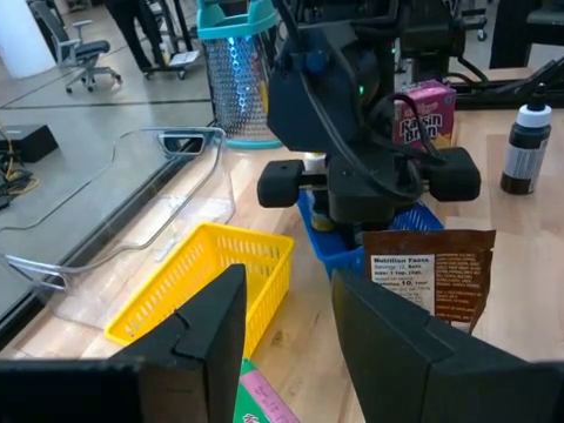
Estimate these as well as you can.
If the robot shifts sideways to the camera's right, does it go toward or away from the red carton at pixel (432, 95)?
toward
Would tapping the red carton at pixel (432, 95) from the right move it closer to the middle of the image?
yes
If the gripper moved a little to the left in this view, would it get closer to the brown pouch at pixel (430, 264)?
no
